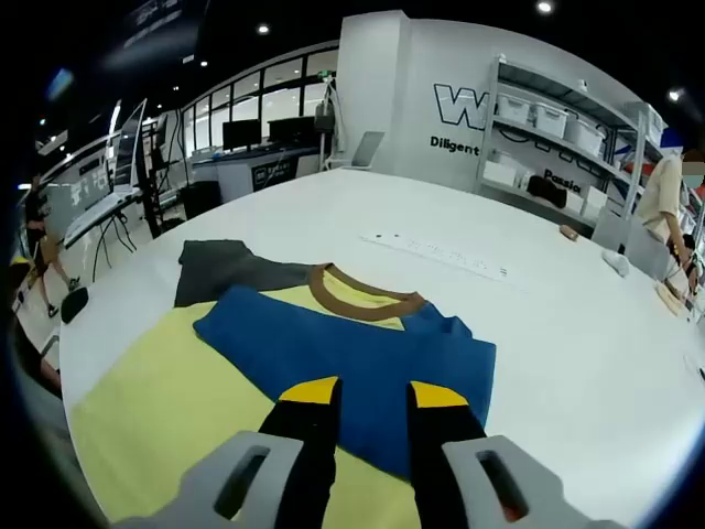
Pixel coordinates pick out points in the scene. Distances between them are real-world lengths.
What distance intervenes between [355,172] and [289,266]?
2.492ft

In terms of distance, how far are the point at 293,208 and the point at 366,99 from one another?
2.163 meters

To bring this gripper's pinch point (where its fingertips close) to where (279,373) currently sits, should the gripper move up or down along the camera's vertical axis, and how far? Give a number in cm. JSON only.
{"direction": "down", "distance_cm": 2.8}

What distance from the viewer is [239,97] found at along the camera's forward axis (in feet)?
10.134

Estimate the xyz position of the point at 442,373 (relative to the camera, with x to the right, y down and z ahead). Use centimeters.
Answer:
(6.7, 8.5, 18.5)

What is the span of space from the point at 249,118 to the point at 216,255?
4.639 metres

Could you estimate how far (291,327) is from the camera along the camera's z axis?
22.2cm

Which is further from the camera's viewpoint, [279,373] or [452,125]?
[452,125]

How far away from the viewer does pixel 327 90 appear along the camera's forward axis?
1.860 meters

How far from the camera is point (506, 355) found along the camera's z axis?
0.677ft

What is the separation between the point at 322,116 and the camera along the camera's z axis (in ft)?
6.640

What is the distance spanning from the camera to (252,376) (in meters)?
0.173

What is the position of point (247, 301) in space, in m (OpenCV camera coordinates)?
(-0.138, 0.029, 0.246)

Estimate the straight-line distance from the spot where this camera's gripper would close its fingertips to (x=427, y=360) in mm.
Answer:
85

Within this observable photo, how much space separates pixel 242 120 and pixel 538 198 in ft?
10.259

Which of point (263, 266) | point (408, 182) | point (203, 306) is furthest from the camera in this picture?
point (408, 182)

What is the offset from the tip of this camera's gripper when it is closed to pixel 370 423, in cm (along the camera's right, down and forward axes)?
(-0.8, 5.5, 2.2)

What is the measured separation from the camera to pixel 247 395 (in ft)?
0.518

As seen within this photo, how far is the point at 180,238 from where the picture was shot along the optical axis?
1.272 feet

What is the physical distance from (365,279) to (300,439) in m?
0.253

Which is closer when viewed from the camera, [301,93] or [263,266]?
[263,266]

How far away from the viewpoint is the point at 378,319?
0.242 m

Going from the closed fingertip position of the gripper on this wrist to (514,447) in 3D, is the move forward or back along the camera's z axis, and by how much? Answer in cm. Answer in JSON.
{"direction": "back", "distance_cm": 8.2}

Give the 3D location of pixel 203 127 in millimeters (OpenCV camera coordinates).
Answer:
(-3943, -3621, 3720)

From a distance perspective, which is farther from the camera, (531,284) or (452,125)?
(452,125)

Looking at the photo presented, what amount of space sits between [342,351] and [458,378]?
0.108 meters

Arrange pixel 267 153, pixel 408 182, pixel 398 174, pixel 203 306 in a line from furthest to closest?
pixel 398 174 > pixel 267 153 > pixel 408 182 > pixel 203 306
